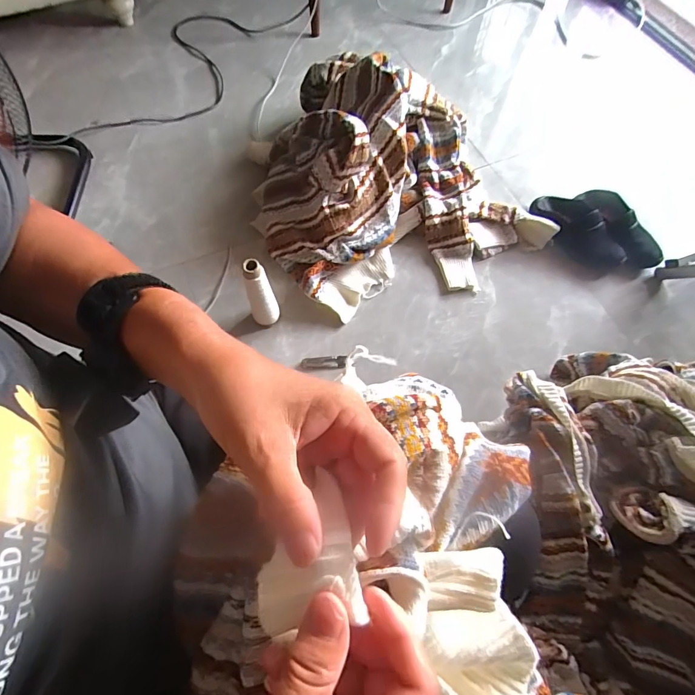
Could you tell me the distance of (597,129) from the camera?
1.241 m

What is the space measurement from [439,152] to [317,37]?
24.79 inches

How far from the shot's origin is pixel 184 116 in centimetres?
102.4

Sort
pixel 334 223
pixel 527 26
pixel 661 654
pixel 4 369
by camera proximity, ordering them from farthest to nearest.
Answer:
pixel 527 26, pixel 334 223, pixel 661 654, pixel 4 369

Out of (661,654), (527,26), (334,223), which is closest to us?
(661,654)

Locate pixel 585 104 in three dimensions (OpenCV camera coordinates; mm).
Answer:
(749, -764, 1258)

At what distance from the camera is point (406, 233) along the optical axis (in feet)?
2.955

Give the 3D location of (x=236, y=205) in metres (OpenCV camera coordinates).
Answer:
(-0.260, -0.331, 0.935)

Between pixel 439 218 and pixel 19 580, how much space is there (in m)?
0.875

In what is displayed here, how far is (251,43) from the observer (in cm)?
116.6

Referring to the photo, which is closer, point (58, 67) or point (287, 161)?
point (287, 161)

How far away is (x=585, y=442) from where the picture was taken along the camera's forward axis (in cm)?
58.2

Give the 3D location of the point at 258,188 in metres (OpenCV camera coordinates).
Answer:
(-0.206, -0.369, 0.927)

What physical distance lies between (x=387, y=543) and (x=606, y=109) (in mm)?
1548

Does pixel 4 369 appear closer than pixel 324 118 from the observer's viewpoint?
Yes

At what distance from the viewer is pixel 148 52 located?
1066 mm

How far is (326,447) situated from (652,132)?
1.489 m

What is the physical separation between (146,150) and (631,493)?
121.5 cm

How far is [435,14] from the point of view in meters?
1.357

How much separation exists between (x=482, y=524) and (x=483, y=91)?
4.005ft

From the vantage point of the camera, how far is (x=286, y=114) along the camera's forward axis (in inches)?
43.73

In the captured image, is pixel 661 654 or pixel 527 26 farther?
pixel 527 26

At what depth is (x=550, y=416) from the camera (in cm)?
59.2
